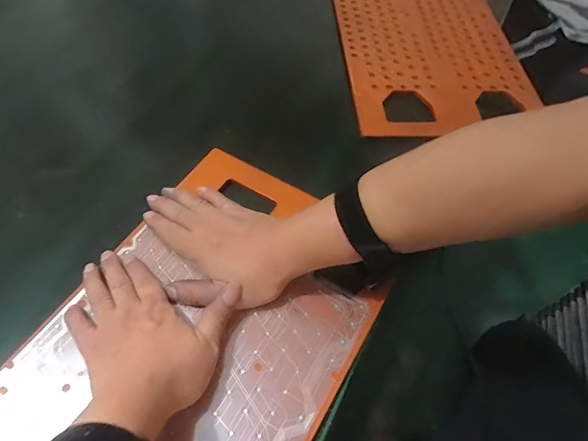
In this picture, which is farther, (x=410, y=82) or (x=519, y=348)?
(x=519, y=348)

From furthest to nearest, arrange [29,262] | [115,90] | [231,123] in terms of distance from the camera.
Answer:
[115,90] > [231,123] > [29,262]

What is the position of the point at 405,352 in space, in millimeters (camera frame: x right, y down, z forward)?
(307, 369, 1115)

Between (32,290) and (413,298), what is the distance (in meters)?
0.92

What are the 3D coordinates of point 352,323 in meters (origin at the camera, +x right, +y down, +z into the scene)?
(0.051, 0.092, 0.354)

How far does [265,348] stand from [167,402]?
10.1cm

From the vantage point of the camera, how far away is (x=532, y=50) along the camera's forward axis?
0.88 metres

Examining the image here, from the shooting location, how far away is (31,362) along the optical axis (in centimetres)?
31.2

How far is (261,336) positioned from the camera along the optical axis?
341mm

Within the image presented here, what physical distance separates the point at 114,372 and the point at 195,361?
5.5 centimetres

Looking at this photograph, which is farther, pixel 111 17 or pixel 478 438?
pixel 111 17

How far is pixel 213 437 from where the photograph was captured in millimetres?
294

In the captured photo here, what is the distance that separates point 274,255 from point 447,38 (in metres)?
0.47

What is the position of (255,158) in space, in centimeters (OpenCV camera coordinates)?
(-13.2, -20.1, 134.6)

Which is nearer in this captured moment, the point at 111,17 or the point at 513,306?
the point at 513,306

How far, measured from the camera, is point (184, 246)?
1.231ft

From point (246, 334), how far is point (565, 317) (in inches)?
32.53

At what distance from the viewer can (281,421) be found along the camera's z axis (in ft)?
1.00

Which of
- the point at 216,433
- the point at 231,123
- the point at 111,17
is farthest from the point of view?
the point at 111,17

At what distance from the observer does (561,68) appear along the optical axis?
132.4 cm

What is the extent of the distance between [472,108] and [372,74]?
13.4 cm

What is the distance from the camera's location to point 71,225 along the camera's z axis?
0.57 meters

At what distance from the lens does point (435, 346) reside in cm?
108.9
